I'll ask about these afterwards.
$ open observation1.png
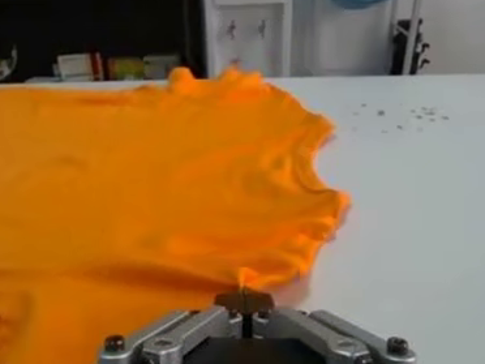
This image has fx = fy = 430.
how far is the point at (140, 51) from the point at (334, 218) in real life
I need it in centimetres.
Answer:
171.5 cm.
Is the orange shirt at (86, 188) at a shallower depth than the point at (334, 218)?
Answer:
Nope.
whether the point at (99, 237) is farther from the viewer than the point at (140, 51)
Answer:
Nope.
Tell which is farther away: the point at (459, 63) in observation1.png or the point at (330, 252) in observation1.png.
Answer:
The point at (459, 63) in observation1.png.
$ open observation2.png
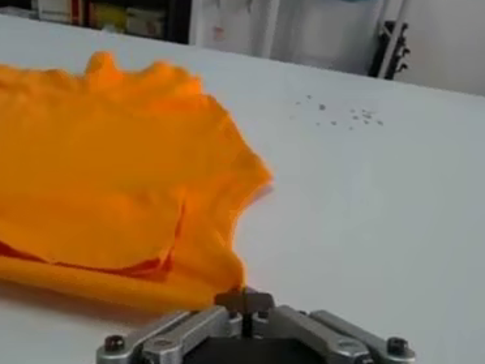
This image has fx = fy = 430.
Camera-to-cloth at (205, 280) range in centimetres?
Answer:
26.6 cm.
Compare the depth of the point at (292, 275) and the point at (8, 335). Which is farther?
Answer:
The point at (292, 275).
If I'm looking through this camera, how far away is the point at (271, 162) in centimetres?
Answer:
40.4 cm.
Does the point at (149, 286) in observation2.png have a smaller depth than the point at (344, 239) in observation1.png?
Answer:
Yep.
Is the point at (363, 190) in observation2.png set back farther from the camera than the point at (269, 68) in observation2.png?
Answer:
Nope.
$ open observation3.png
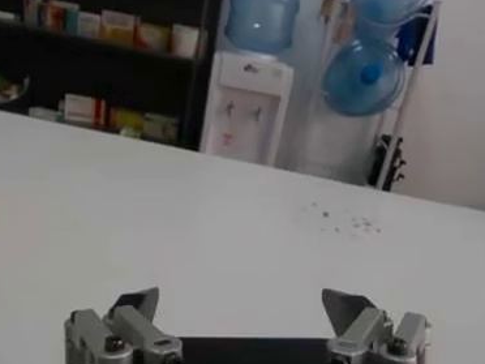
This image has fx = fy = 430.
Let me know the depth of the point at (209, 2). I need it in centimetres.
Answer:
173.5 cm.
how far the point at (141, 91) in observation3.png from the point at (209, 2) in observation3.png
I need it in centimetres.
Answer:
48.9 cm.
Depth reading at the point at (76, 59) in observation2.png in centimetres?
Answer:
53.6 cm.
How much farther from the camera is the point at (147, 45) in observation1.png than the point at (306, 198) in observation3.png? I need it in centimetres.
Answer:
121.9 cm.
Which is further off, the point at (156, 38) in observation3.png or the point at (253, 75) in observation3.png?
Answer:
The point at (156, 38) in observation3.png.
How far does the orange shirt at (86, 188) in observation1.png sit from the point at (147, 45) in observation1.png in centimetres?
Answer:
159.4 cm.
